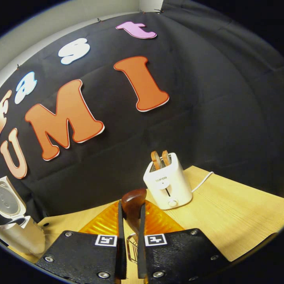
Say the depth of point (145, 204). (in cm) Reply in plain English.
The distance from the camera to point (145, 204) is 12.0 cm.

Need depth of the toaster @ (168, 184) from the camera. (in cm) Reply in plain English.
From the look of it, the toaster @ (168, 184) is 34.8 cm from the camera.

Depth reading at point (118, 171)? (in cm) Reply in plain English.
Along the camera's viewing axis, point (118, 171) is 55.5 cm out.

